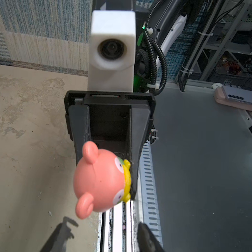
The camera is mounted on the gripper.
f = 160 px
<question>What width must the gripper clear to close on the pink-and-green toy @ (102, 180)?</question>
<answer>1.4 inches.</answer>
